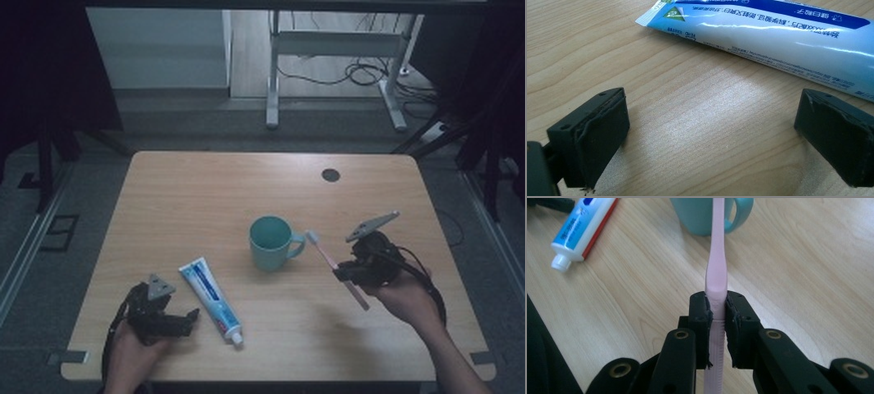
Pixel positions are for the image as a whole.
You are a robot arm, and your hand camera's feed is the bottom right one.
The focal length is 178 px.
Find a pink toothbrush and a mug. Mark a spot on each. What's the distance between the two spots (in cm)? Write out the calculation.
Pink toothbrush: at (717, 251), depth: about 10.3 cm
Mug: at (707, 214), depth: about 19.3 cm
Offset in the image plane: about 6.3 cm
Depth offset = 19.3 - 10.3 = 9.0 cm
Straight-line distance = sqrt(offset in the image plane^2 + depth offset^2) = sqrt(6.3^2 + 9.0^2) = 11.0 cm
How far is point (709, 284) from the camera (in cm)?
9.7
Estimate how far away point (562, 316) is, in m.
0.228
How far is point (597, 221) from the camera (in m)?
0.241
